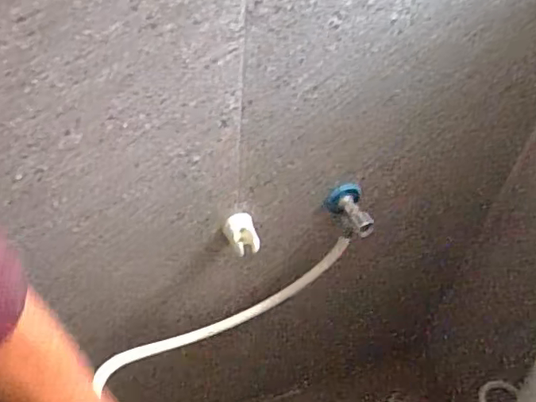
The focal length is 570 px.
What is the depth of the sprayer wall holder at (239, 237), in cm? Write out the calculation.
Opposite edges: (238, 212), (253, 253)
Actual size ≈ 5.0 cm
Size in the image = √((253 − 238)² + (253 − 212)²) = 44 px
Depth = focal length × actual size / size in the image = 570 × 5.0 / 44 = 64.8 cm
